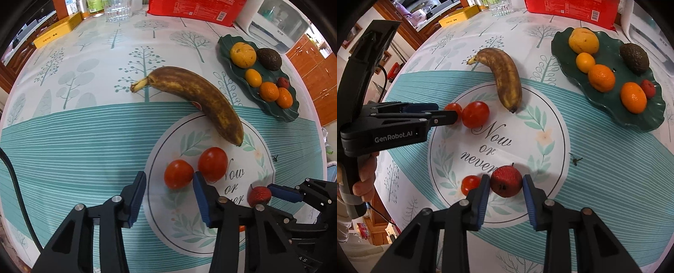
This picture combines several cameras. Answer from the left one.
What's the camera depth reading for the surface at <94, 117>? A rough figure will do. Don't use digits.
fifteen centimetres

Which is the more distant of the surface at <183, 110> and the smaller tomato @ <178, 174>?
the surface at <183, 110>

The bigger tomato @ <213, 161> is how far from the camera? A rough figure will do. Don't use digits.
twelve centimetres

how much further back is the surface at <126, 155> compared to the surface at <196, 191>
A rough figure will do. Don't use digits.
four centimetres

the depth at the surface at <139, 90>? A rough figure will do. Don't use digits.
sixteen centimetres

